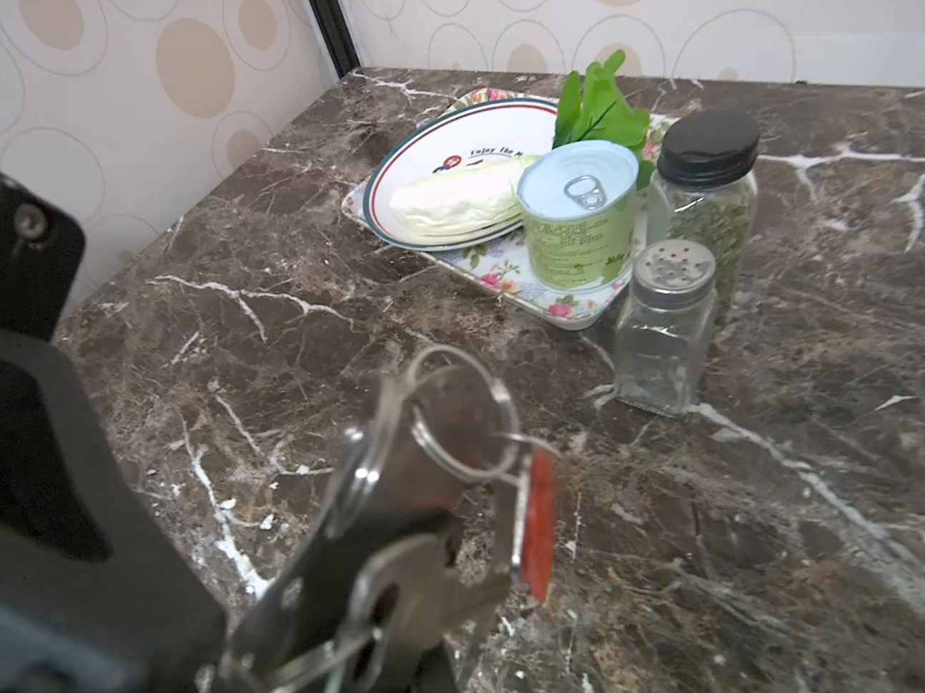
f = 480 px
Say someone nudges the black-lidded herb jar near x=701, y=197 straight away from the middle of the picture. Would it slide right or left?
right
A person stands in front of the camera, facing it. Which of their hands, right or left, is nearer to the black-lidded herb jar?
left
